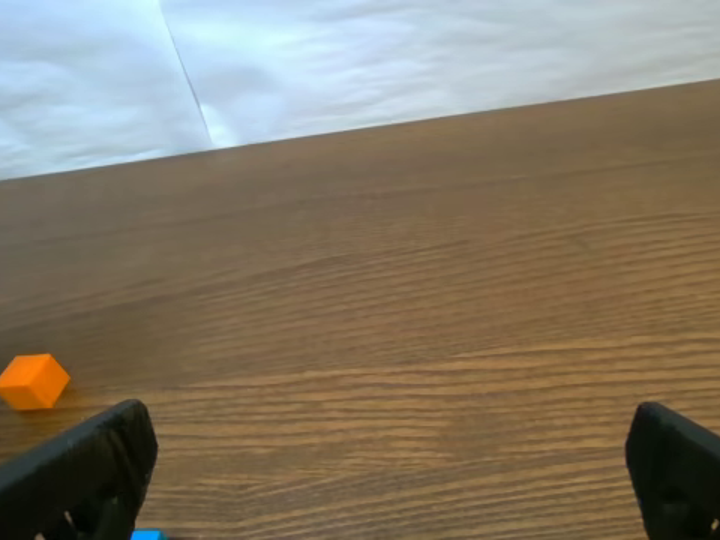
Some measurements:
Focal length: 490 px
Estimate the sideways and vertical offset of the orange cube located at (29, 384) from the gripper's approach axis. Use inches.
9.3 inches left; 5.4 inches down
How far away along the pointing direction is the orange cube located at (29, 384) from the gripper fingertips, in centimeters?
16.6 centimeters
